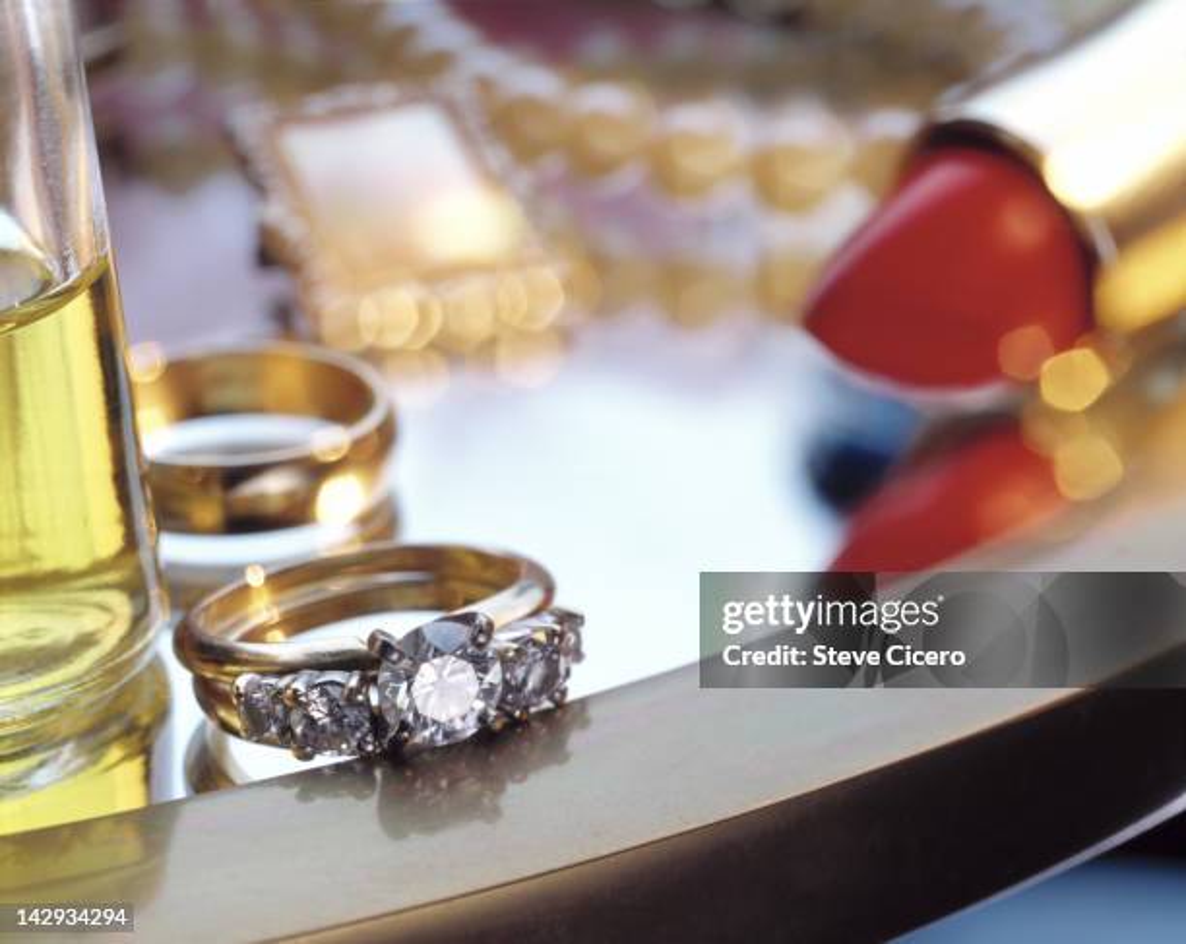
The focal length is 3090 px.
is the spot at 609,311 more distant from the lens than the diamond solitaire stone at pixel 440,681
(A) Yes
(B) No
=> A
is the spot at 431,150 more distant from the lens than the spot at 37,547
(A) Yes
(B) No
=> A
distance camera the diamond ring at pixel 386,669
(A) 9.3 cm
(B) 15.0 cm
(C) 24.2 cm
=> B
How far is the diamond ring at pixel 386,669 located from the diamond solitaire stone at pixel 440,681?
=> 0.3 cm
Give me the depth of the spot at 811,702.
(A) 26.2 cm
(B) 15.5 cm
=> B
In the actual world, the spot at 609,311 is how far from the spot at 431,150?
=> 1.7 cm
